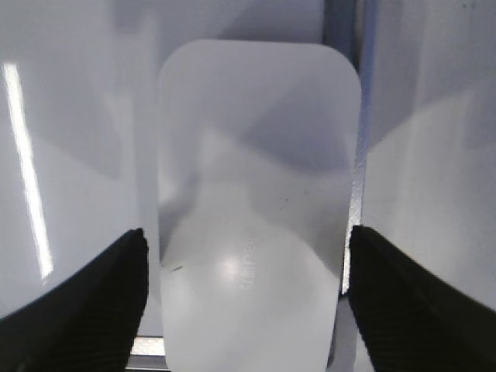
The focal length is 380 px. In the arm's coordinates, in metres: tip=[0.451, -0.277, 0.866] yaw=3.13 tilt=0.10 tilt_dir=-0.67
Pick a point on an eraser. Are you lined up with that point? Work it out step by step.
Eraser: pixel (256, 155)
Where the gripper would land: (248, 231)
Error right in the picture: about 0.003 m
Error up in the picture: about 0.027 m
Picture right, in the arm's axes = (cos(yaw), sin(yaw)) = (cos(3.13), sin(3.13)) = (-1.000, 0.012)
Picture up, in the arm's axes = (-sin(yaw), cos(yaw)) = (-0.012, -1.000)
Move = error right * picture right + error up * picture up = 0.003 * (-1.000, 0.012) + 0.027 * (-0.012, -1.000) = (-0.003, -0.027) m
New position = tip + move = (0.451, -0.277) + (-0.003, -0.027) = (0.448, -0.304) m
Length of the move = sqrt((-0.003)^2 + (-0.027)^2) = 0.027 m
Lined up (within 0.02 m)? 0.027 >= 0.02, so no
